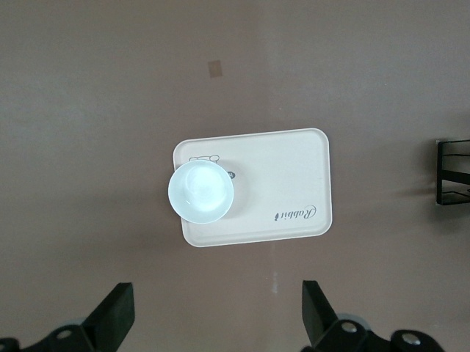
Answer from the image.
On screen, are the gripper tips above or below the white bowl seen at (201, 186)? Below
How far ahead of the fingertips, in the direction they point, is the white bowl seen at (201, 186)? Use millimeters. 396 millimeters
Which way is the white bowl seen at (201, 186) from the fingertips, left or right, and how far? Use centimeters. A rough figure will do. Left 6 centimeters
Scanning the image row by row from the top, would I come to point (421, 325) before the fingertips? No
